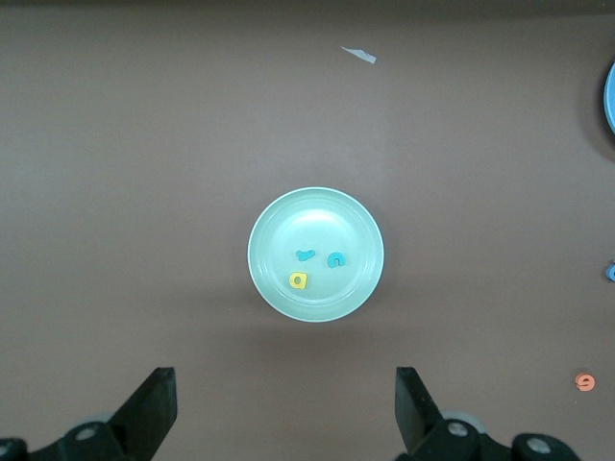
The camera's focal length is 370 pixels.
The TCP reaches the round pale mint-green plate seen at (321, 223) after a tool-frame translation of 26 mm to the right, 44 mm up and 400 mm forward.
